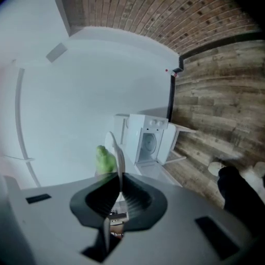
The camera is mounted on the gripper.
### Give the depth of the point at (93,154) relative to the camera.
82.3 cm

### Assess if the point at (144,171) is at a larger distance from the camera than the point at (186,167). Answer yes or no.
no

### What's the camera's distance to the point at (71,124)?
65.2 cm

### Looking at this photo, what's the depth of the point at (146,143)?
85.4 cm

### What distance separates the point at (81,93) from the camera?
62.0 cm

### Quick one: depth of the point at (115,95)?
74.7 cm

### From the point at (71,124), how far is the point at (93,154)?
41.8 cm

